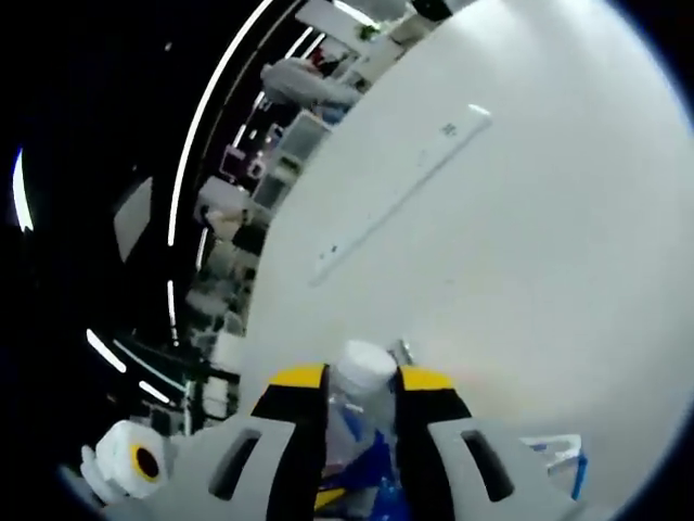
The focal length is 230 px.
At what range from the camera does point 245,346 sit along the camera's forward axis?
1.875ft

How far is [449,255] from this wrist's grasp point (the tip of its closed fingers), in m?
0.082

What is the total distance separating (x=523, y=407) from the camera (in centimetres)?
7.2

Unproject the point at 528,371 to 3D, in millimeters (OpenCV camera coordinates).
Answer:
(82, 52, 78)

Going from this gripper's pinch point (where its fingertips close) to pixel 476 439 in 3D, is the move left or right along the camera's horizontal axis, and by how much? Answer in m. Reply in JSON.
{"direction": "right", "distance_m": 0.026}

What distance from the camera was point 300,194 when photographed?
0.636 m

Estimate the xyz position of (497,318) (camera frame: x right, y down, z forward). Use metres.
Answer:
(0.075, 0.029, 0.105)

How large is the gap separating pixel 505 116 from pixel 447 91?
129 mm

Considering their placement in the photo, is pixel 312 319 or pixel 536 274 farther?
pixel 312 319

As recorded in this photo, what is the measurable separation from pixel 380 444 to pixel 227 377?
726 mm

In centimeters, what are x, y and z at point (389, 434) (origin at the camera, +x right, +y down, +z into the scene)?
(1.8, 9.7, 10.4)

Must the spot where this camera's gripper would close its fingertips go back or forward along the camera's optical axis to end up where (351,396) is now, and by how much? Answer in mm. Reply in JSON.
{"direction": "back", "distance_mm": 25}

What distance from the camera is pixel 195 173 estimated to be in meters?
3.960

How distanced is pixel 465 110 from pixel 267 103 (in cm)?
316.1

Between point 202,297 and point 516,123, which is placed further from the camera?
point 202,297

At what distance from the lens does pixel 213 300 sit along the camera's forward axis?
4.380 m

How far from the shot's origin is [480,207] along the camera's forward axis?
138 millimetres

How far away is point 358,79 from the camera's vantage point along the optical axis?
7.092 ft

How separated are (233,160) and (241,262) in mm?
2144

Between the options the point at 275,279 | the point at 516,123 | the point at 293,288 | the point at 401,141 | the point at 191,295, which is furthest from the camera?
the point at 191,295

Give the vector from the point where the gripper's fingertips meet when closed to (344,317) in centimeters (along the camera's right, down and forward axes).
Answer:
(-2.5, -0.2, 9.7)

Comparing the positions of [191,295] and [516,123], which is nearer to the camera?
[516,123]

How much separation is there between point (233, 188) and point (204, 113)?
194.7 cm

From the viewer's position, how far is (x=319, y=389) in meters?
0.080

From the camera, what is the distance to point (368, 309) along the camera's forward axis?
0.651ft

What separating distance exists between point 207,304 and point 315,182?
202.67 inches

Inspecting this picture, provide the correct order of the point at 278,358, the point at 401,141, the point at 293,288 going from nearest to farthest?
the point at 401,141, the point at 278,358, the point at 293,288
